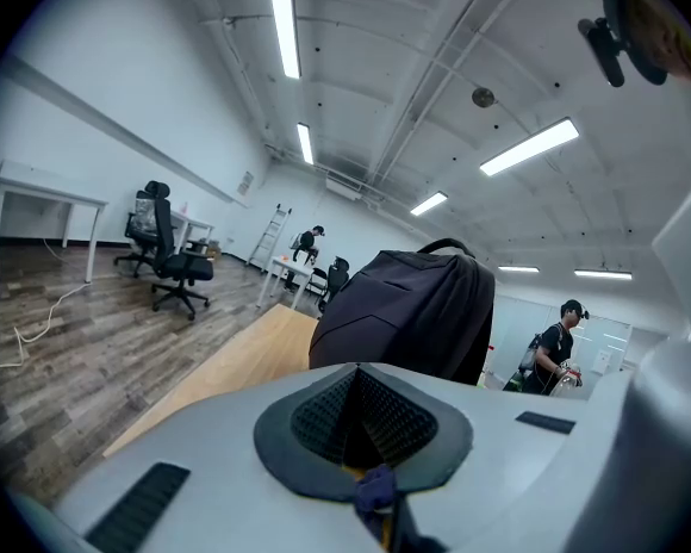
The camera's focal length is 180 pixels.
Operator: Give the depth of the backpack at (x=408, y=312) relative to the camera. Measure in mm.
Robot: about 236 mm
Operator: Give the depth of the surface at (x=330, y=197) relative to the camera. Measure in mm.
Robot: about 4741 mm
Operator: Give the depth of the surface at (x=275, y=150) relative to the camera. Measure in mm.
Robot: about 4004 mm
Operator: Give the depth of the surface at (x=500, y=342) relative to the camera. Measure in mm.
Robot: about 4057 mm
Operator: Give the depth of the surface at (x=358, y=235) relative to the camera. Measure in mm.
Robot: about 4792 mm
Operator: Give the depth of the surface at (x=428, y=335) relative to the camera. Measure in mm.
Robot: about 227 mm
